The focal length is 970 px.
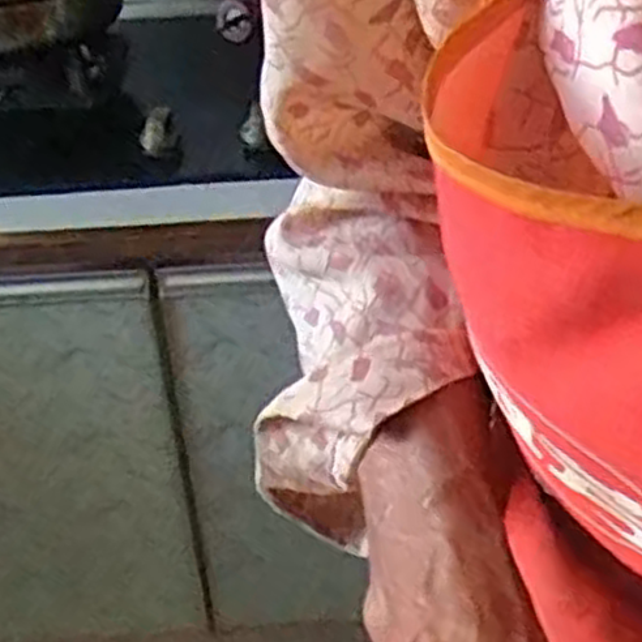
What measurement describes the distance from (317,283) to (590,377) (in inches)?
6.95

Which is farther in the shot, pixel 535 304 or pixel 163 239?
pixel 163 239

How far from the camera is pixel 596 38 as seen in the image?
0.200 meters

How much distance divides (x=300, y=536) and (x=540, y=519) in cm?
84.8

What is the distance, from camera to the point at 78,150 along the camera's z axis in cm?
106.8

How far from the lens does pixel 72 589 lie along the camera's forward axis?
4.086 ft

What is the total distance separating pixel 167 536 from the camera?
1188 millimetres

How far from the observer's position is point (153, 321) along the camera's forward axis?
38.12 inches

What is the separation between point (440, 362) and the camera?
1.107ft

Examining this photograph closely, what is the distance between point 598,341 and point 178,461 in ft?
3.073

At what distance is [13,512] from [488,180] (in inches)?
42.02

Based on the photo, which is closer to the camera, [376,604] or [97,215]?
[376,604]

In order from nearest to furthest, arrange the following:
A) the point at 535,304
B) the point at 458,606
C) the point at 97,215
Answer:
the point at 535,304
the point at 458,606
the point at 97,215

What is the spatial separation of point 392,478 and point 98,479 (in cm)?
84.6

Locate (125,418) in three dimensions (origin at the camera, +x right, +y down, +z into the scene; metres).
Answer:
(-0.212, 0.106, 1.059)

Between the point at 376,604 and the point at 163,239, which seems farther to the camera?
the point at 163,239

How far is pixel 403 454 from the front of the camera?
32.7 centimetres

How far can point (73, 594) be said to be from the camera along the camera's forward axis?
125.3 centimetres

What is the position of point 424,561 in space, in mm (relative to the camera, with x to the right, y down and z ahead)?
(33, 76, 303)

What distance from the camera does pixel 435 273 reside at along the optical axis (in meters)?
0.353

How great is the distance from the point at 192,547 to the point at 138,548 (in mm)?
71

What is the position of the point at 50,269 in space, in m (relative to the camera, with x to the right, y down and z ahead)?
(-0.247, -0.047, 0.889)

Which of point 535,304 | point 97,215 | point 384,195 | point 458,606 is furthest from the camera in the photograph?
point 97,215
